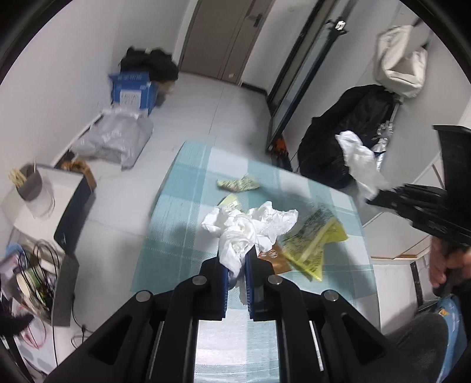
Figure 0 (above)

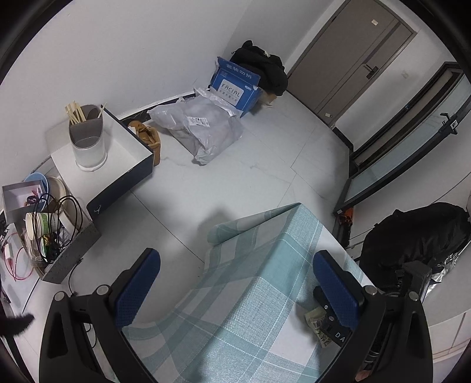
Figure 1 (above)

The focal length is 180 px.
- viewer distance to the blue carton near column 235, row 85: 35 in
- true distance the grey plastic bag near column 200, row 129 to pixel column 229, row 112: 11 in
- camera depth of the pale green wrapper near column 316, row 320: 7 in
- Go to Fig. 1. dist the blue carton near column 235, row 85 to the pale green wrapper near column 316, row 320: 43 in
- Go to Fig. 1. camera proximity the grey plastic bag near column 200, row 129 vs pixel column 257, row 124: the grey plastic bag near column 200, row 129
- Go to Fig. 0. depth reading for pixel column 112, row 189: 26 in
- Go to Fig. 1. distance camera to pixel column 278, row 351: 6 in
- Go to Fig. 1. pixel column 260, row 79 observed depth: 31 in
